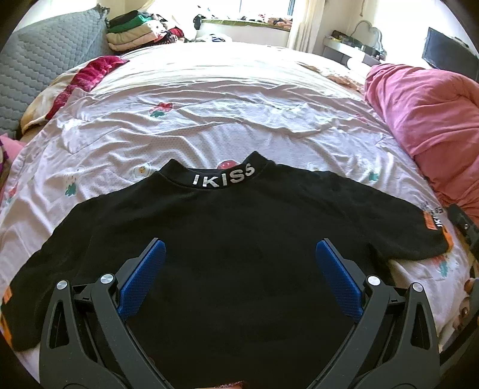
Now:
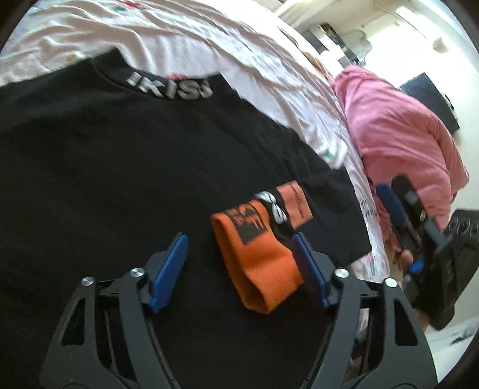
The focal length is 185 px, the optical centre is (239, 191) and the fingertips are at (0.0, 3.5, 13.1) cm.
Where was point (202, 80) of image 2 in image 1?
[243, 164]
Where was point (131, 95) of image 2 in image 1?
[197, 191]
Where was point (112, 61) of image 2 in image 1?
[175, 170]
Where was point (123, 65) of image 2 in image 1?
[183, 170]
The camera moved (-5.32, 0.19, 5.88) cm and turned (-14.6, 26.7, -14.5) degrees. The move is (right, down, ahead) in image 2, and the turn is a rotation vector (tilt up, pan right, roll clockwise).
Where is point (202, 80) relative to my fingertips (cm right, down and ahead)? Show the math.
Match in image 1: (243, 164)
Lens distortion: too large to triangulate
Estimated depth: about 17.1 cm
Right of the camera: about -3.9 cm
Down from the camera: about -12.0 cm
Offset = (right, down, depth) - fingertips = (-3.9, -12.0, 17.1) - (0.0, 3.5, 13.1) = (-3.9, -15.5, 4.0) cm
Between the fingers? no
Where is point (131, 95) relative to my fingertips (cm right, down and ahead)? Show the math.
Match in image 1: (197, 191)
Lens distortion: too large to triangulate
Estimated depth: about 12.6 cm
Right of the camera: about -9.5 cm
Down from the camera: about -8.5 cm
Offset = (right, down, depth) - fingertips = (-9.5, -8.5, 12.6) - (0.0, 3.5, 13.1) = (-9.5, -12.0, -0.5) cm
Between the fingers? no
